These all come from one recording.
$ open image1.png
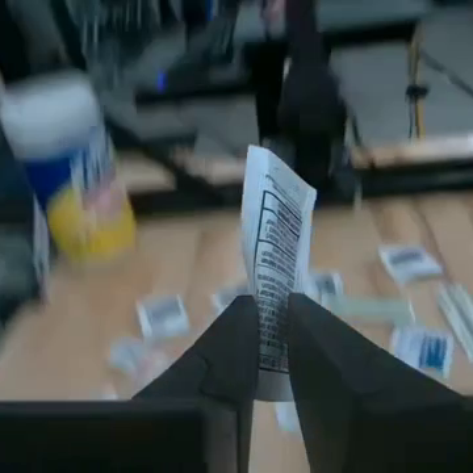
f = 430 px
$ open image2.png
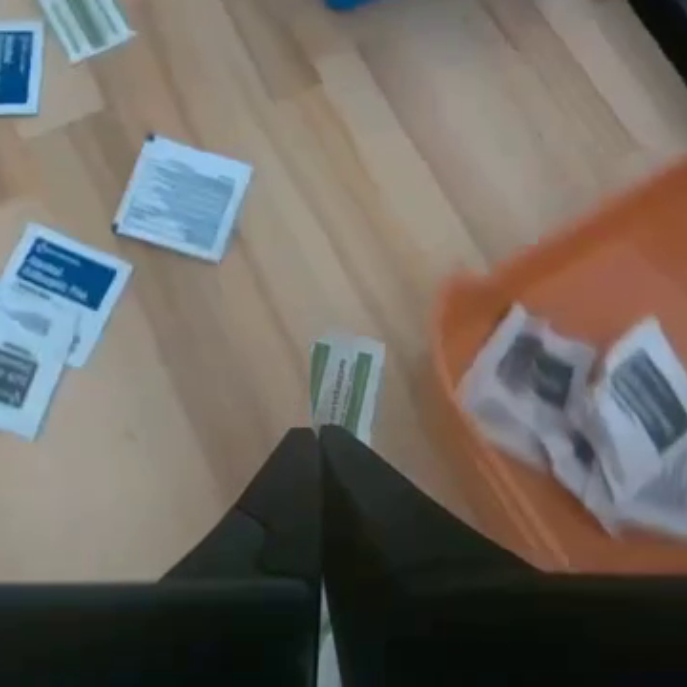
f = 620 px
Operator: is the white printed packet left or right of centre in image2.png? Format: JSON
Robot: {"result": "left"}
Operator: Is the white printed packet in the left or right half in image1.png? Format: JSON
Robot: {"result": "right"}
